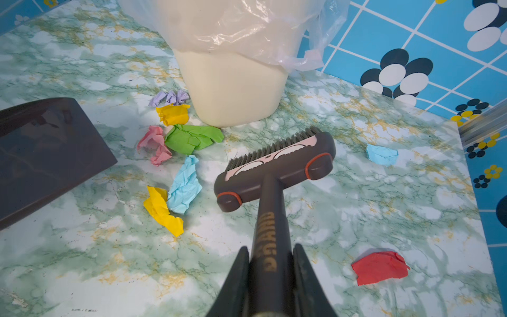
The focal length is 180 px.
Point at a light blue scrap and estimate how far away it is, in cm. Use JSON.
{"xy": [381, 154], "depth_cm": 37.3}
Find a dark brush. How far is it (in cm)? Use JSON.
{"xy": [274, 169], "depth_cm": 16.8}
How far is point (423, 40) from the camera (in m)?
0.377
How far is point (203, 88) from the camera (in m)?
0.267
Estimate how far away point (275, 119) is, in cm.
39.9
